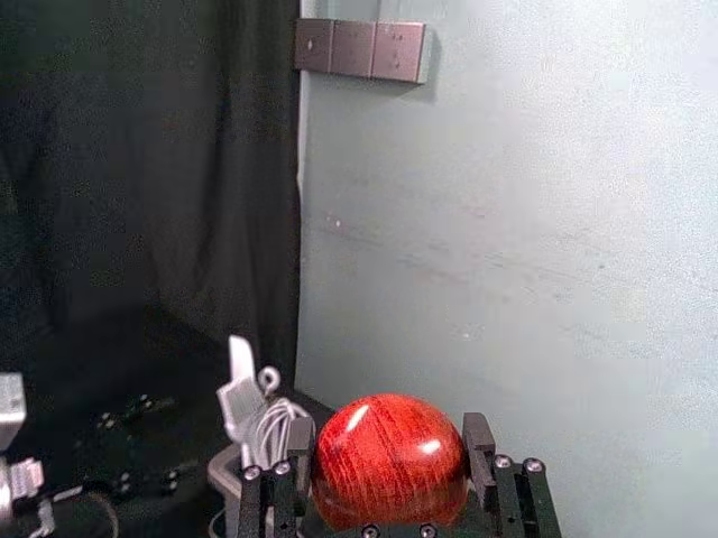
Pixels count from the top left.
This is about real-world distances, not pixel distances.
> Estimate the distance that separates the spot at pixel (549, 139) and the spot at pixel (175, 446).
27.1 in
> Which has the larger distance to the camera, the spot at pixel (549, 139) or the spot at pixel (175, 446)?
the spot at pixel (549, 139)
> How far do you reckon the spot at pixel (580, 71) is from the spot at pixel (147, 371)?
31.4 in
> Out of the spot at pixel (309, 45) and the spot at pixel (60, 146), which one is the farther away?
the spot at pixel (309, 45)
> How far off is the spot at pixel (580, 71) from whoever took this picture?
24.3 in
